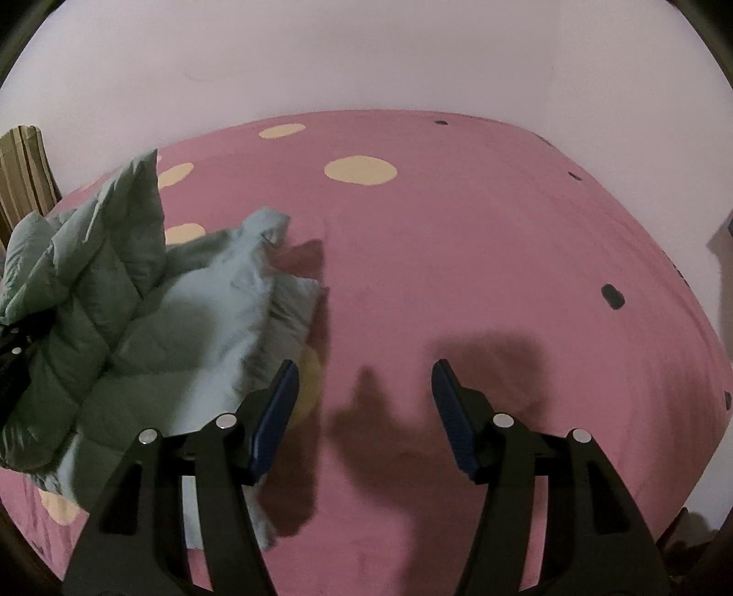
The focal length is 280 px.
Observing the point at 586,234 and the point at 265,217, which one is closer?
the point at 265,217

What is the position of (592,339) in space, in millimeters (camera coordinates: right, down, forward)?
(215, 39, 202)

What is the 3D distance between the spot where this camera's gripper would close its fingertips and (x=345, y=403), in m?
0.058

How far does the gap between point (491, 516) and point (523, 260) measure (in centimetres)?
28.1

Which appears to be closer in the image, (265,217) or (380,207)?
(265,217)

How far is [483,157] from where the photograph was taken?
0.446 metres

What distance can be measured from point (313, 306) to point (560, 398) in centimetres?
20.5

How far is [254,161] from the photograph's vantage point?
429 millimetres

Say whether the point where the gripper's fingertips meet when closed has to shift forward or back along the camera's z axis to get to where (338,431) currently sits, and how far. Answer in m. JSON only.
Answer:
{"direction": "forward", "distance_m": 0.034}

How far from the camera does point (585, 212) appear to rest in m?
0.355

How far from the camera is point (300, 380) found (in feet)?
0.610

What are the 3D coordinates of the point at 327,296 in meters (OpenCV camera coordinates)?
(-0.031, -0.001, 0.235)

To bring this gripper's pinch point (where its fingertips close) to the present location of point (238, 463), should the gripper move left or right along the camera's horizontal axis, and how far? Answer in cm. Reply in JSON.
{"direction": "left", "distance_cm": 3.4}

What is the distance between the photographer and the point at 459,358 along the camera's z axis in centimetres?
19.7

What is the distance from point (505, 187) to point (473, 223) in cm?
13.9

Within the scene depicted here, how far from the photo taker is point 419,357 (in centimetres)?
19.8

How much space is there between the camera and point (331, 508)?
0.130 metres

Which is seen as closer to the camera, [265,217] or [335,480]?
[335,480]

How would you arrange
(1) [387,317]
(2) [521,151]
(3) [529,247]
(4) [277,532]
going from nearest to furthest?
(4) [277,532]
(1) [387,317]
(3) [529,247]
(2) [521,151]

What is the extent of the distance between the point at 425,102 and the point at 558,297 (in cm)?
66.5

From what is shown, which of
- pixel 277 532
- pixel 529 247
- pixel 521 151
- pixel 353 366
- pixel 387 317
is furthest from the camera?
pixel 521 151

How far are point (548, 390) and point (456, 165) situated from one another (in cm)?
37.7

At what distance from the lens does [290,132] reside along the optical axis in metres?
0.521

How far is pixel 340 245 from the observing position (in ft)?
0.910

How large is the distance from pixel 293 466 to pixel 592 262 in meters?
0.385

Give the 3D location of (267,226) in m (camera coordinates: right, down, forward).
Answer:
(-0.076, -0.056, 0.208)

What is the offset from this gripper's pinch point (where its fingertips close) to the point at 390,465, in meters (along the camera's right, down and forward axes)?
(0.014, 0.064, 0.020)
